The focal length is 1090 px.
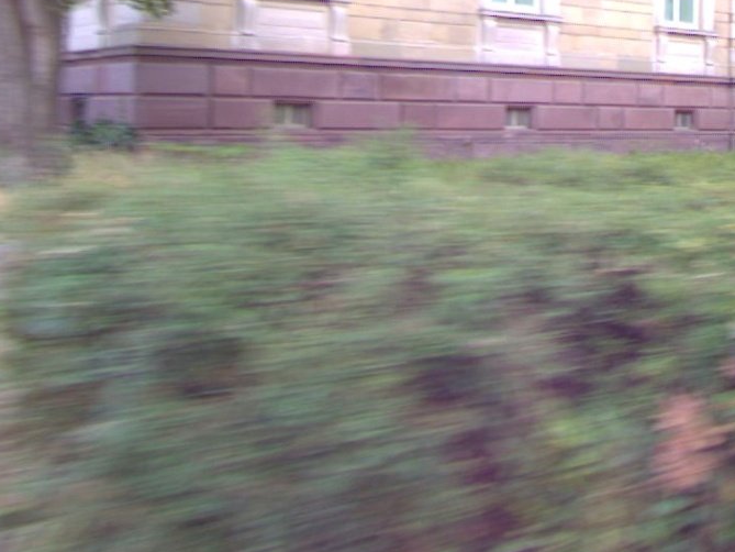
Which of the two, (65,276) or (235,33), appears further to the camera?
(235,33)

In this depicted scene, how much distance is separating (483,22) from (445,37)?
94cm

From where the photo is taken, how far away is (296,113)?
18.9 m

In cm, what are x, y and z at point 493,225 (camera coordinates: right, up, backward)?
(48, 18, -412)

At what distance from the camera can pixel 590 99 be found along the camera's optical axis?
2240cm

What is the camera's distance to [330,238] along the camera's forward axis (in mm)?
4086

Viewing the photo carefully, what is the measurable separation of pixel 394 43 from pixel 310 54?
188 cm

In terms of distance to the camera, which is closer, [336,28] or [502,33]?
[336,28]

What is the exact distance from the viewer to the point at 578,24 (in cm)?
2217

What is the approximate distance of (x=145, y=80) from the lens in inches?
671

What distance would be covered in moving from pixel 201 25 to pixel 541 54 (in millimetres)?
7345

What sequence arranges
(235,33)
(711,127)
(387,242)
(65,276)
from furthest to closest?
(711,127) → (235,33) → (65,276) → (387,242)

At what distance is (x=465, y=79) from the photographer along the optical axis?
20.5m

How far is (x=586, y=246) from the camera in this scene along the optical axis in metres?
4.15

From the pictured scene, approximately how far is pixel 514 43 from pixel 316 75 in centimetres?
465

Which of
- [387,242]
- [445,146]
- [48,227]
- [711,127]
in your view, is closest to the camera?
[387,242]

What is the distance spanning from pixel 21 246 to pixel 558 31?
1892 centimetres

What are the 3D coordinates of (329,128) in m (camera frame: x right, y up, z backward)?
(-0.63, 2.47, -19.02)

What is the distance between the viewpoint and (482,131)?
2086cm

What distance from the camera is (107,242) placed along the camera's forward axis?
408 centimetres

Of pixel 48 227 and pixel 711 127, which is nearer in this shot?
pixel 48 227

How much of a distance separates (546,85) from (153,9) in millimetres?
8278

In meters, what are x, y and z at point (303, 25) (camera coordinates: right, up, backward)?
(-1.08, 4.11, -18.66)
